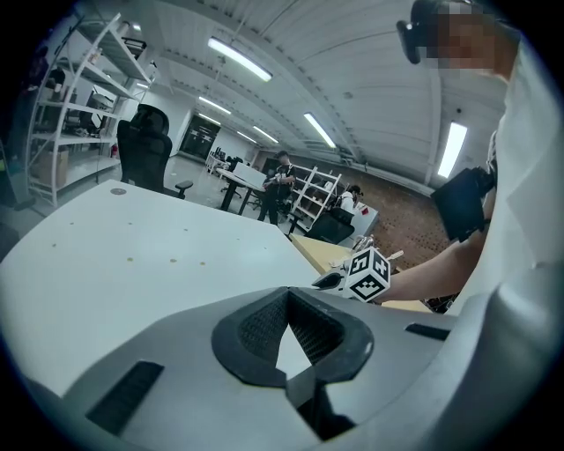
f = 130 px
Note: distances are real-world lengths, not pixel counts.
[INFO] Euclidean the spot at column 333, row 142–the spot at column 183, row 150: 6.25 metres.
[INFO] depth of the spot at column 183, row 150: 4.76 metres.
[INFO] Euclidean distance the spot at column 350, row 240 to the spot at column 244, row 115: 5.55 metres.
[INFO] the spot at column 333, row 142 range from camera: 2.97 metres.
